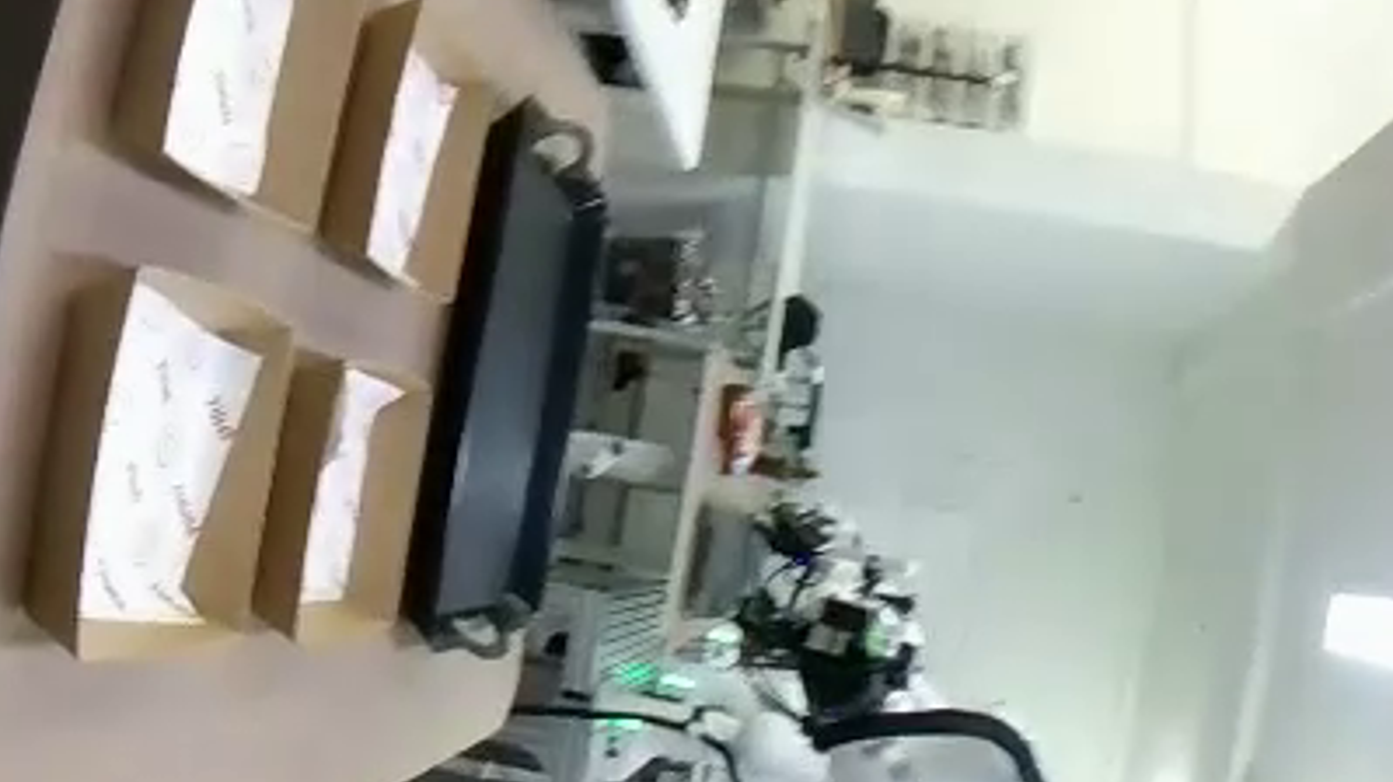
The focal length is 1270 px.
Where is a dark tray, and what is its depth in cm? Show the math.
Position in the image: (504, 260)
Endpoints: (461, 647), (552, 124)
Apparent span = √((552 - 461)² + (647 - 124)²) = 531 px
Real span ≈ 40.5 cm
Distance from the camera = focal length · real span / apparent span = 1270 · 40.5 / 531 = 96.9 cm
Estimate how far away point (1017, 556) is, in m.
4.810
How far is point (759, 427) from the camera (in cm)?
306.3
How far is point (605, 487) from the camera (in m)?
3.022
